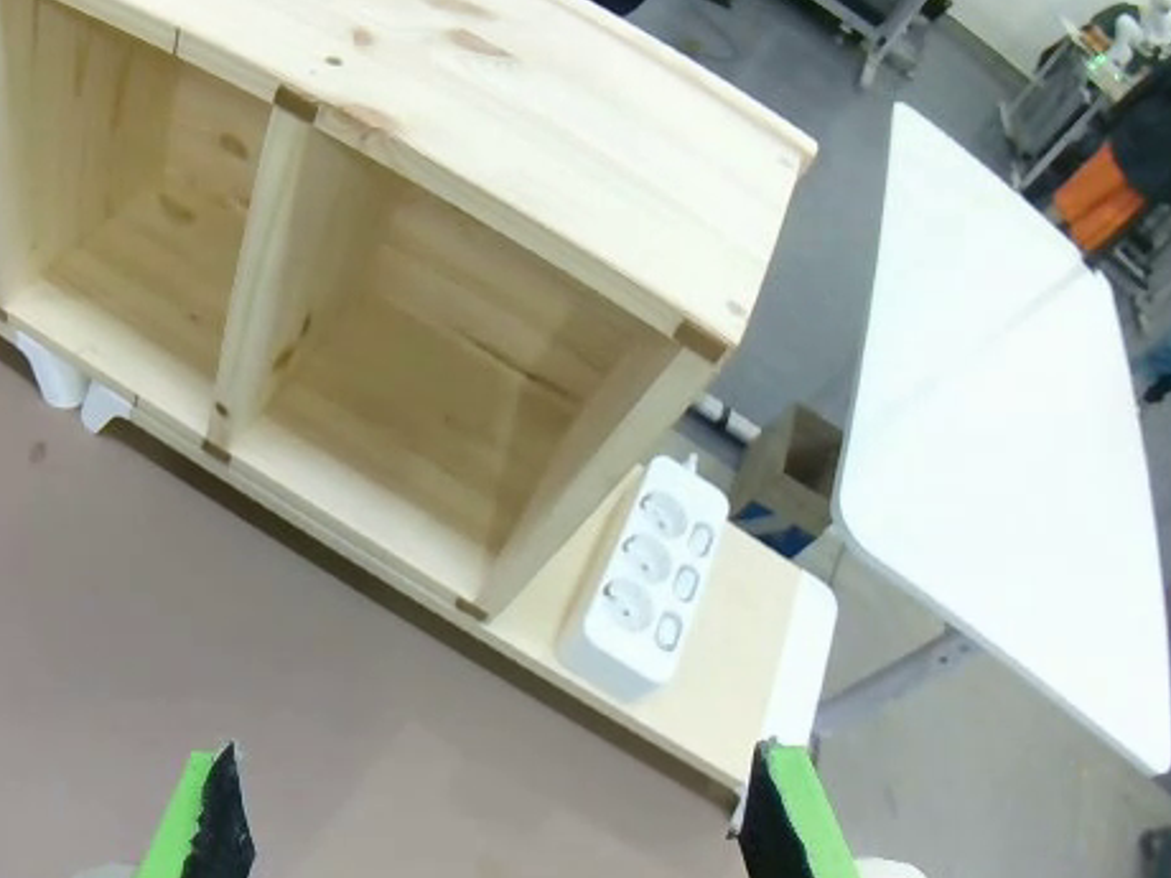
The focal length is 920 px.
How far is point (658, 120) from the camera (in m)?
0.422
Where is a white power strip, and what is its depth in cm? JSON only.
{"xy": [632, 619], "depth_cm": 57.9}
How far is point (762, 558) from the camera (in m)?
0.713
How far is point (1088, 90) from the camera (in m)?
3.614
